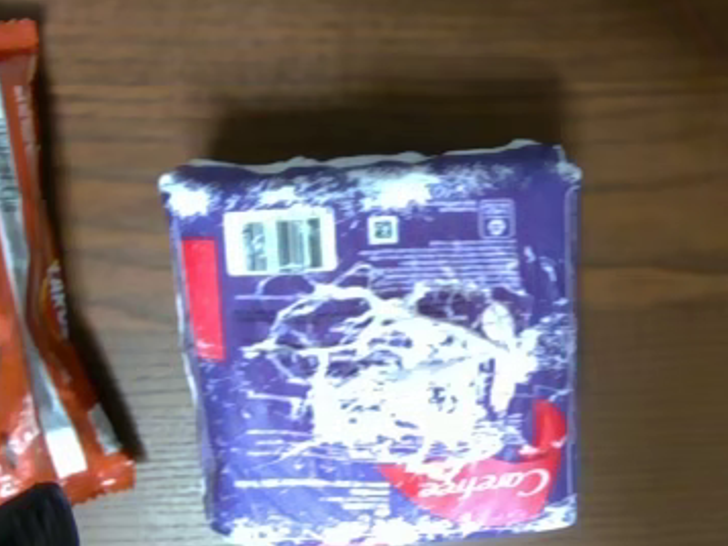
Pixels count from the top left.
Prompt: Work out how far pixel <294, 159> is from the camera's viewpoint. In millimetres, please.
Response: 248

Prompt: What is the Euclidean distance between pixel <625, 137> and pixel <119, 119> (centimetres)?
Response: 19

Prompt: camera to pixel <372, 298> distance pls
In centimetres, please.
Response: 19

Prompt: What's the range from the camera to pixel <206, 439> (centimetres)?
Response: 21

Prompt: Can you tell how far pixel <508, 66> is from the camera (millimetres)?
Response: 244

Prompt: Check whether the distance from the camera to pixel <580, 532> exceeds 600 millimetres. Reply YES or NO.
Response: NO.

